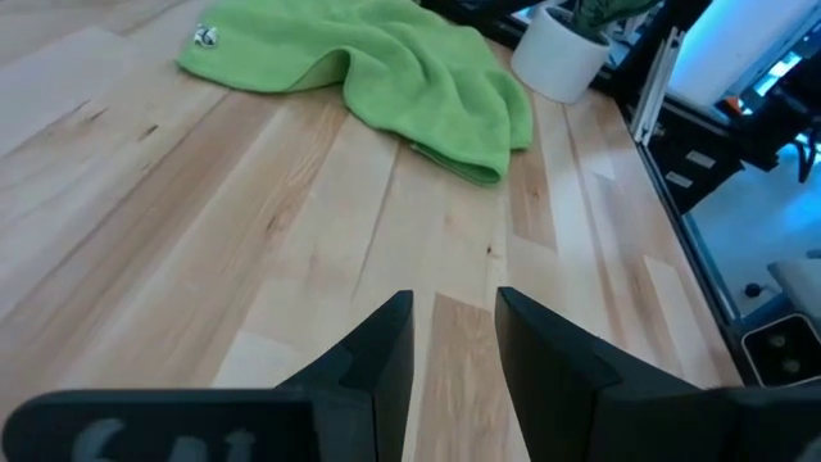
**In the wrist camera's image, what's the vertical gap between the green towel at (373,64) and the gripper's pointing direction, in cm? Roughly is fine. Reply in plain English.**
Looks like 7 cm up.

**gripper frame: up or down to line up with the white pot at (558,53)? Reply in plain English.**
Move up.

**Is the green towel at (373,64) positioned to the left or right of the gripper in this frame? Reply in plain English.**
Going by the photo, left.

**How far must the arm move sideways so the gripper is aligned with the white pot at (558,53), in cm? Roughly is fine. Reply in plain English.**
Estimate: 15 cm right.

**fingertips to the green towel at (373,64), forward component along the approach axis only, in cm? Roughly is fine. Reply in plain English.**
26 cm.

